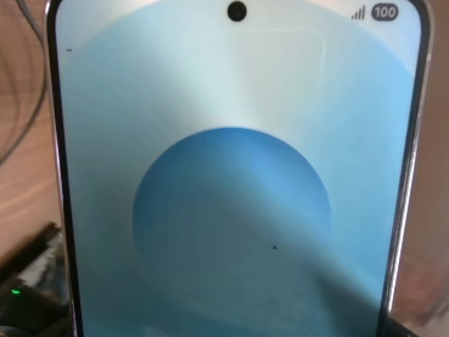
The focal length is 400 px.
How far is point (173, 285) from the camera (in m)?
0.08
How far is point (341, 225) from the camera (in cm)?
8.0
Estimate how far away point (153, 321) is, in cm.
8.6
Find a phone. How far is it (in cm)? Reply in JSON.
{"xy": [236, 85], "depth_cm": 7.2}
